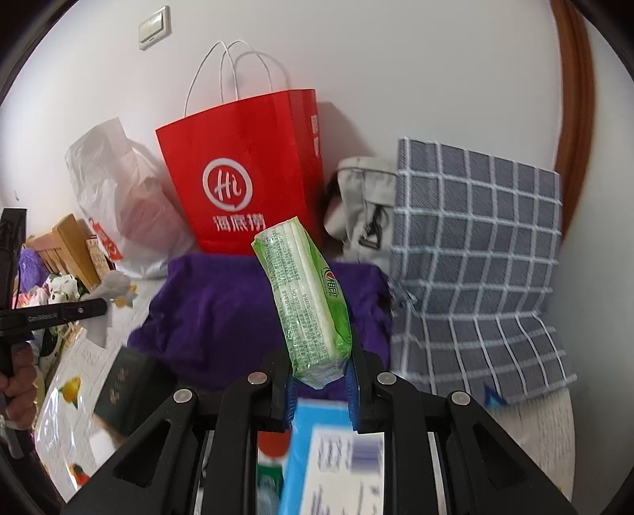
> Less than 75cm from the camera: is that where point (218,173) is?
yes
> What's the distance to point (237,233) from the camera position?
Roughly 37.7cm from the viewpoint.
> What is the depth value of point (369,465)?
It's about 14.2cm away.
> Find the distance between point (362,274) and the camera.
Depth: 33.9cm.
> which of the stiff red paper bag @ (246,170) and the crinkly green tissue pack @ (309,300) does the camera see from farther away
The farther one is the stiff red paper bag.
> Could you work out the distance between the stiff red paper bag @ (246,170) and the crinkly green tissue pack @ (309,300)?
Roughly 27.2cm.
